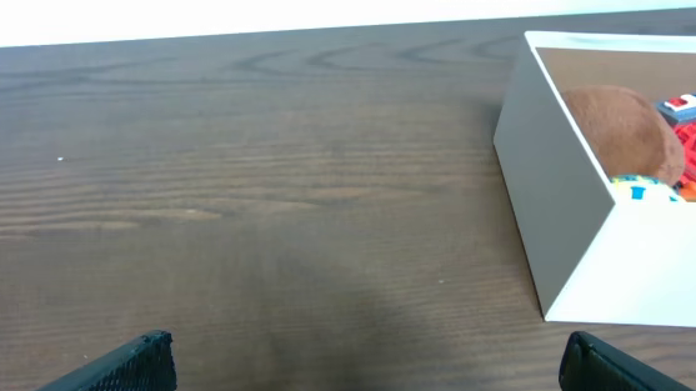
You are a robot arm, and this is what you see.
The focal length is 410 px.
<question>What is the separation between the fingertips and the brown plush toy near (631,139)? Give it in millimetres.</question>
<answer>239</answer>
